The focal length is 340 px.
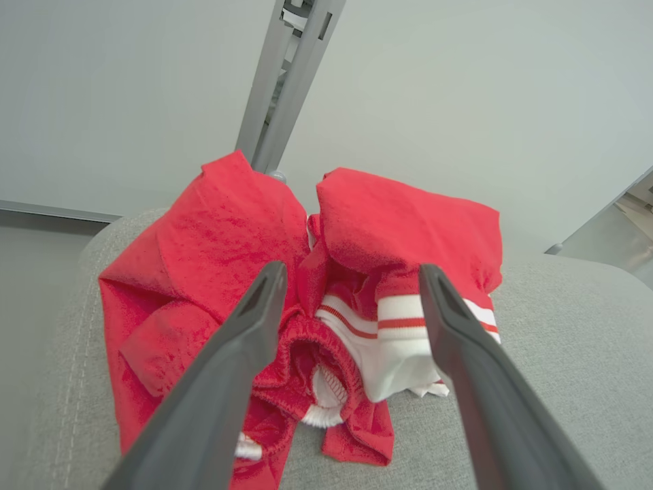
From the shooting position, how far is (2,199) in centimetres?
52.3

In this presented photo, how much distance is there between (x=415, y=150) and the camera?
2.109ft

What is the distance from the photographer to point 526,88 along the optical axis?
592 millimetres

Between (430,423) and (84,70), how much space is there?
556 mm

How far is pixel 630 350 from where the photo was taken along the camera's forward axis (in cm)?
43.1

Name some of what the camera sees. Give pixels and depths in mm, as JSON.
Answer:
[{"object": "clothing", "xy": [211, 258], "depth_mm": 175}]

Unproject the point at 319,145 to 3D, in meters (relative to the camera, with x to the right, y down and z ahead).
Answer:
(-0.012, -0.176, 0.591)

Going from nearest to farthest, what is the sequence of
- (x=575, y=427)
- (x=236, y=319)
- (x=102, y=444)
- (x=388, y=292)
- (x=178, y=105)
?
1. (x=236, y=319)
2. (x=388, y=292)
3. (x=102, y=444)
4. (x=575, y=427)
5. (x=178, y=105)

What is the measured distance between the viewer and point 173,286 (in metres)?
0.171

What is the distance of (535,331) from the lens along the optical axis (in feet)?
1.197

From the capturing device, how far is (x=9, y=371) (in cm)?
43.9

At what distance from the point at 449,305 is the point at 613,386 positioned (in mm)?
417

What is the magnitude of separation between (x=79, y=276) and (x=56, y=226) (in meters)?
0.473

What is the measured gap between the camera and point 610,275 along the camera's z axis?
2.111 feet

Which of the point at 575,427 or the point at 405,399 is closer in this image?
the point at 405,399

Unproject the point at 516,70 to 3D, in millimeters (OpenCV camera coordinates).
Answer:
(332, -305, 559)

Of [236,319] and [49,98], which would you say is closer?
[236,319]

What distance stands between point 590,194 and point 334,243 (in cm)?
103.3
